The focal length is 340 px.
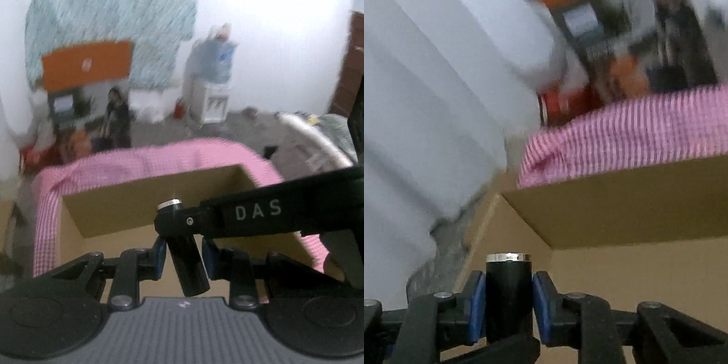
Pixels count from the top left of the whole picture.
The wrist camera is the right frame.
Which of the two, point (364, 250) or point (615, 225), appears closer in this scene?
point (615, 225)

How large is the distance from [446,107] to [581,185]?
1.16 meters

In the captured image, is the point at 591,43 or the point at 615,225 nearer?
the point at 615,225

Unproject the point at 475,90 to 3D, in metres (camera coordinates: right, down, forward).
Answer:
(-0.328, -0.434, 1.570)

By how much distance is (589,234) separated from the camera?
390mm

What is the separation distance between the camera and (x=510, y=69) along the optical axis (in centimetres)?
145.2

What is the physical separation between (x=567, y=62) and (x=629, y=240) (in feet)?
4.82

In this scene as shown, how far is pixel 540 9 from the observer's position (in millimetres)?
1717

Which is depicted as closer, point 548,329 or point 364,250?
point 548,329

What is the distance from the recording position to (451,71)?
4.815ft

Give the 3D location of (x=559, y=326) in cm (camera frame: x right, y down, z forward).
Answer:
(0.4, 4.0, 9.1)

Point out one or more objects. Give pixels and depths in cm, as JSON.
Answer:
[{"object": "silver cap", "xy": [508, 296], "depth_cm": 12.6}]

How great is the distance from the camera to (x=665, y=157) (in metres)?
0.44

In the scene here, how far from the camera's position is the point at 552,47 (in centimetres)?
174.9

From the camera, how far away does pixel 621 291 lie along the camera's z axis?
0.36 meters

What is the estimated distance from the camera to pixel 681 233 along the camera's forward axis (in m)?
0.34

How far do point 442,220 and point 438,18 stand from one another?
904 mm

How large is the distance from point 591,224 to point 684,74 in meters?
0.95
